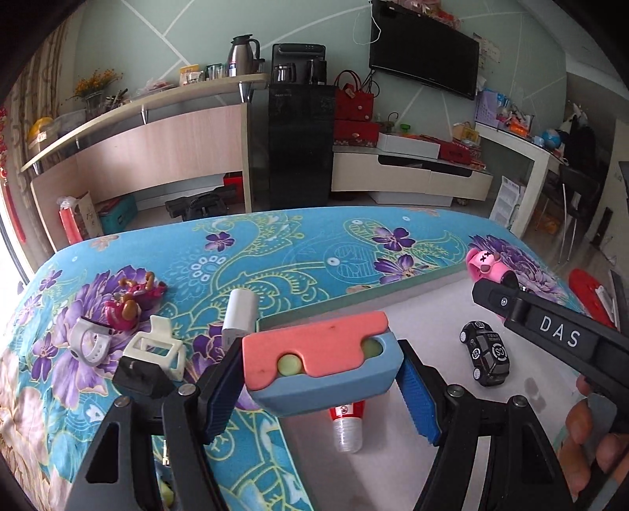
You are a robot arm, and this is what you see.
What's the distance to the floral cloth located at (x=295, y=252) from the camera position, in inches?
12.0 inches

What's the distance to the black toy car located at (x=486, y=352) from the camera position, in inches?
6.7 inches

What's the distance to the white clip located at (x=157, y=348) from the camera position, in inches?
6.9 inches

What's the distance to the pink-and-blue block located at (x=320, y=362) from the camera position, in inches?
3.4 inches

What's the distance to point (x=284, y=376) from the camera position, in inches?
3.3 inches

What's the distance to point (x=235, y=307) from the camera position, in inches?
7.5 inches

